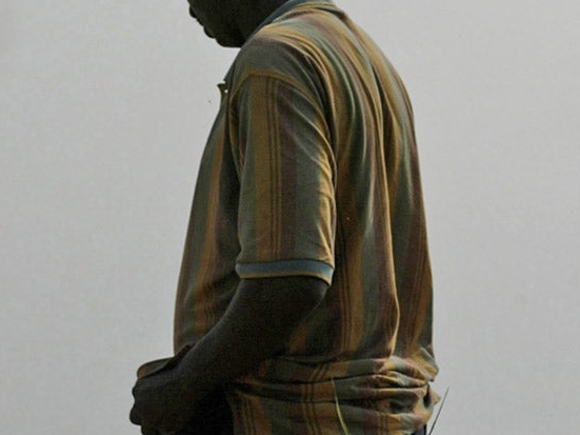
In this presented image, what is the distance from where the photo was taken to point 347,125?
279cm

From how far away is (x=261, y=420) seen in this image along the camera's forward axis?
8.91 ft

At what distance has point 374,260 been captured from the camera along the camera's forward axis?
9.26 ft

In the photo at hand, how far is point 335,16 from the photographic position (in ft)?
9.68

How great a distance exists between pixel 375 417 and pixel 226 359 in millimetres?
289

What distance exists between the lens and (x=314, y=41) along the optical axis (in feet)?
9.09

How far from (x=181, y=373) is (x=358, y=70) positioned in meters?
0.61

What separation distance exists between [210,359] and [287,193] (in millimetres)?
301

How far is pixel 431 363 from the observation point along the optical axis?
3.03m

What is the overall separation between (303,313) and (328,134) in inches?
12.4

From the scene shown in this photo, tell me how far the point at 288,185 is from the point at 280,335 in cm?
24

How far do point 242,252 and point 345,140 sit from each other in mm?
294

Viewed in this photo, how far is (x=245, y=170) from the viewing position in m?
2.67

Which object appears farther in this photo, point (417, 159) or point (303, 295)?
point (417, 159)

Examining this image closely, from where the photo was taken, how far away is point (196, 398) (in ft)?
8.92

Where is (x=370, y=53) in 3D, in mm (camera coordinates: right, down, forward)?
(144, -297, 2986)

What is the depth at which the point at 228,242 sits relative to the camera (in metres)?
2.77

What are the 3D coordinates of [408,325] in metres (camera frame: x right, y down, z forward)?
(0.22, 0.20, 3.01)

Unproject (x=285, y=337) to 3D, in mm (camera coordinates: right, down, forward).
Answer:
(-7, 193, 2643)
